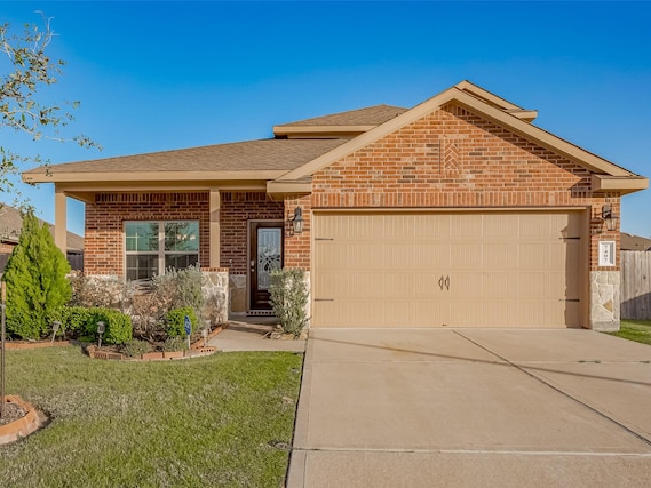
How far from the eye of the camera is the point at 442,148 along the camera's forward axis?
8.86m

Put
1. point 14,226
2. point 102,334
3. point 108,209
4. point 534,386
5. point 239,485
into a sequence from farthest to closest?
point 14,226 → point 108,209 → point 102,334 → point 534,386 → point 239,485

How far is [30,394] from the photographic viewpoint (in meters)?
4.72

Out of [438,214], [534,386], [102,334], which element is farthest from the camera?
[438,214]

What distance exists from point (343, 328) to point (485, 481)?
20.1 ft

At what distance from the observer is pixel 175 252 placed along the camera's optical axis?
1121 centimetres

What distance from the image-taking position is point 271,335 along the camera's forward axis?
813 cm

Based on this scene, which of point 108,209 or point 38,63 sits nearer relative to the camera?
point 38,63

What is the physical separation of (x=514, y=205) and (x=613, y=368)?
3.80 m

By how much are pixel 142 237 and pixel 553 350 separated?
9381 millimetres

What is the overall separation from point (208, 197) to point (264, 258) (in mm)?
2008

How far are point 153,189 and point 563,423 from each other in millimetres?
9075

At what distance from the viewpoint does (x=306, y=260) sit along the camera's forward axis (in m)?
8.85

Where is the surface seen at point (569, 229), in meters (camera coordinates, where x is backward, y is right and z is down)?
(-8.93, 4.94, -0.30)

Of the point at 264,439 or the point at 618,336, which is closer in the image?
the point at 264,439

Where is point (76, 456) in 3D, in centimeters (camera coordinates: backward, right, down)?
(-326, -178, 152)

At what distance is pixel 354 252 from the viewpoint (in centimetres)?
920

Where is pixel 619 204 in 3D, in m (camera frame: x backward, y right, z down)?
(-8.68, 5.82, -0.79)

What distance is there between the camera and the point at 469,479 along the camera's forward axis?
9.89ft

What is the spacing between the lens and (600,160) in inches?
336

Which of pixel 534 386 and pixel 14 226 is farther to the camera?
pixel 14 226

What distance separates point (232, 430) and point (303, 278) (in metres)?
4.98

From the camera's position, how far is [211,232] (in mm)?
9670
